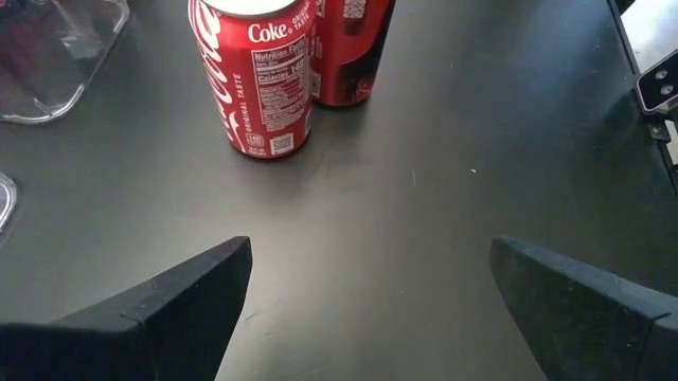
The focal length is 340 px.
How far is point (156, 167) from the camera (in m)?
0.246
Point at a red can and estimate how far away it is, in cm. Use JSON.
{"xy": [252, 33], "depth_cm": 16.0}
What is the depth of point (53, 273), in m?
0.209
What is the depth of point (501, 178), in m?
0.275
